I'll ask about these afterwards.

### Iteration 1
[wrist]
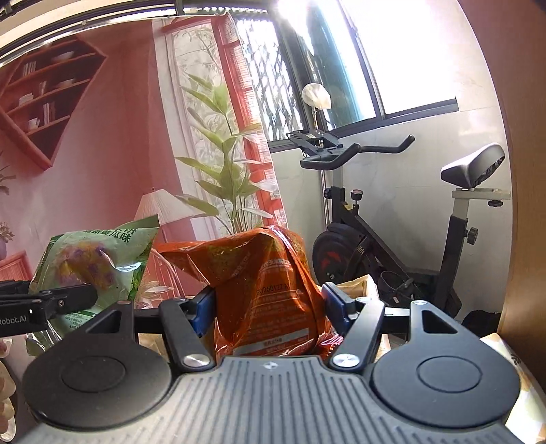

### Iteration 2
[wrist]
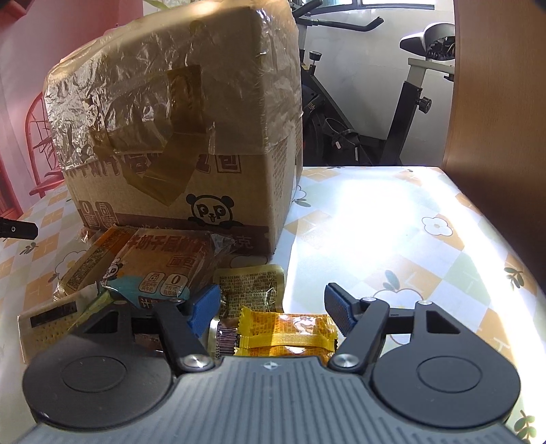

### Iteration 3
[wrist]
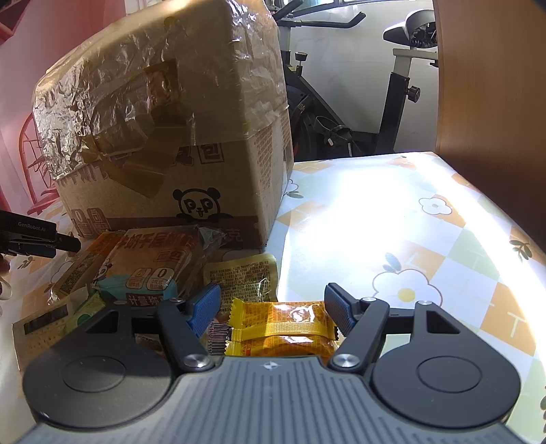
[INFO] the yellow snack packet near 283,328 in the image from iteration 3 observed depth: 14.0 cm.
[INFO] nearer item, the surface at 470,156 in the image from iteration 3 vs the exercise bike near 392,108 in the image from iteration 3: The surface at 470,156 in the image from iteration 3.
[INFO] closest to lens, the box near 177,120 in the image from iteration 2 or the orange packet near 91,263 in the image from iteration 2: The box.
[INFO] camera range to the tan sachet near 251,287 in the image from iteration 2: 19.9 cm.
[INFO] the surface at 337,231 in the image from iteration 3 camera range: 23.5 cm.
